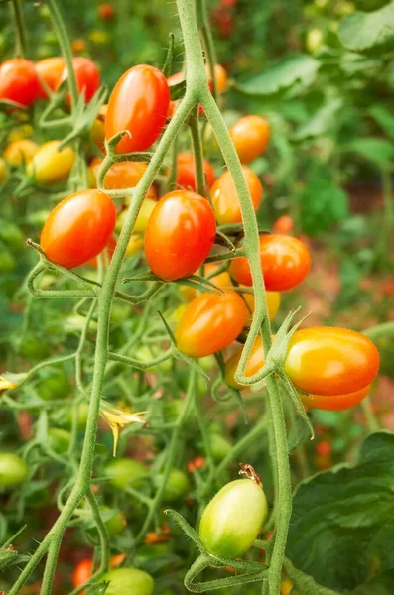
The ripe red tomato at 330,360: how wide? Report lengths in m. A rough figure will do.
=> 0.03
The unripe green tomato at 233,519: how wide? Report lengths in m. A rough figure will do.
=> 0.02
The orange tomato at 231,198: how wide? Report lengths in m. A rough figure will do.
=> 0.03
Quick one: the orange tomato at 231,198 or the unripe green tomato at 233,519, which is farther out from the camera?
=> orange tomato
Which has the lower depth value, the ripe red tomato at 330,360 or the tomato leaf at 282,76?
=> ripe red tomato
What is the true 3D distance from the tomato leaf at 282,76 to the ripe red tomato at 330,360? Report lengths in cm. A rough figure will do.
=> 43
